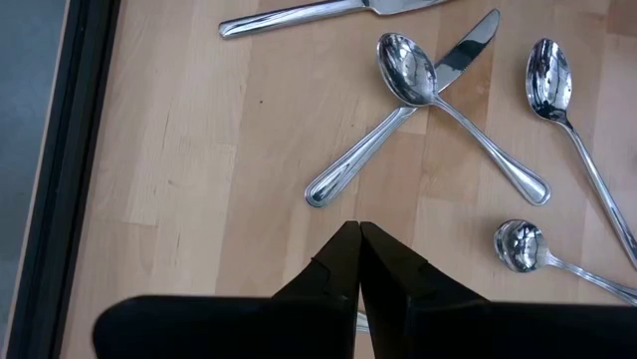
Q: What's the range from the camera to the point at (250, 146) (centimetres)?
A: It's 24 cm away.
Q: Tell me the distance from the viewpoint to the point at (473, 249). Give it in centimetres.
A: Depth: 25 cm.
Q: So how far away from us is the point at (446, 192) in this picture (centimetres)?
A: Somewhere near 25 cm.
Q: Based on this photo, what's the distance between the point at (473, 249) and the point at (462, 216) (centimetres)?
A: Around 3 cm.
Q: depth of the point at (517, 294)
Give it in centimetres.
A: It's roughly 25 cm from the lens.
